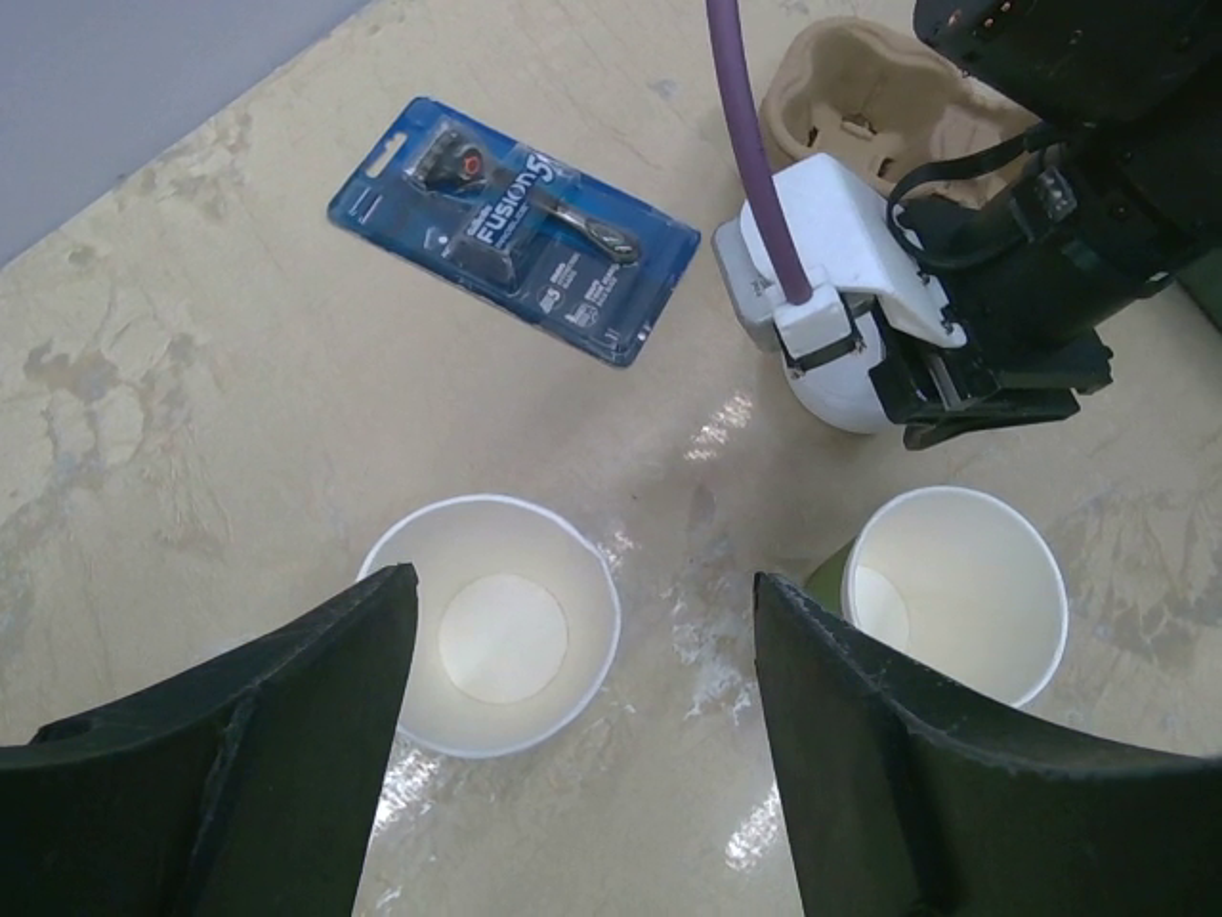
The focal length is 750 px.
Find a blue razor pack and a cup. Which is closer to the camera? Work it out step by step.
Blue razor pack: pixel (451, 195), depth ~ 43.1 cm
Cup: pixel (520, 602), depth ~ 35.3 cm
Compare the depths: 35.3 < 43.1
Closer: cup
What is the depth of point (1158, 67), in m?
0.179
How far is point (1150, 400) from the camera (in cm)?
44.4
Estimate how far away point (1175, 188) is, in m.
0.202
